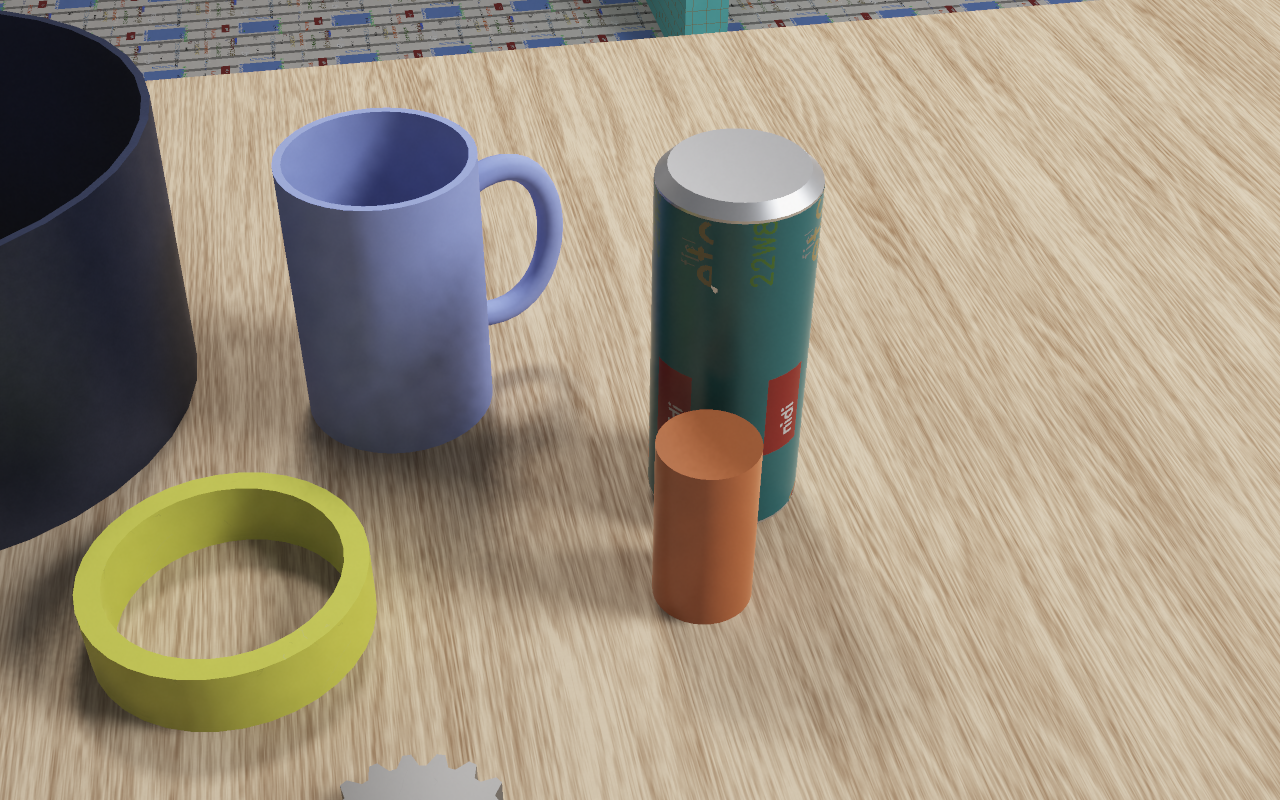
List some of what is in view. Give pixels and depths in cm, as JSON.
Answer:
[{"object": "can", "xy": [735, 290], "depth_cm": 46.9}]

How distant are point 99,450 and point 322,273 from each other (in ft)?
0.335

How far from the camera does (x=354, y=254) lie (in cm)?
51.3

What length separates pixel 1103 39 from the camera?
0.844 m

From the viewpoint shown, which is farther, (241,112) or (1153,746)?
(241,112)

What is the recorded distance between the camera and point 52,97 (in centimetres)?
60.8

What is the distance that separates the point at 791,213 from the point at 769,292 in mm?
27

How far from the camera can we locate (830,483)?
0.558 metres

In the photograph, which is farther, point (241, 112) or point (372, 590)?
point (241, 112)

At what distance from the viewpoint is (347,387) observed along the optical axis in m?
0.552

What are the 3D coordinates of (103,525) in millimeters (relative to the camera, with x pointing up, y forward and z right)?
(-44, 537, -188)

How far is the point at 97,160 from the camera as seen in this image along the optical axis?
0.616 m

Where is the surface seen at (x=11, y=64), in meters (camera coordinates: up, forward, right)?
(0.133, 0.604, -0.249)

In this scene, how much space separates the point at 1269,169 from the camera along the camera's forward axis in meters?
0.736

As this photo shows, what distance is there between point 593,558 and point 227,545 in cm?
12.7

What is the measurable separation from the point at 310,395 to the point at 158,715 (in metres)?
0.149

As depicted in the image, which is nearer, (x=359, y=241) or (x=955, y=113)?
(x=359, y=241)

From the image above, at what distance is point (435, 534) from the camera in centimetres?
53.5
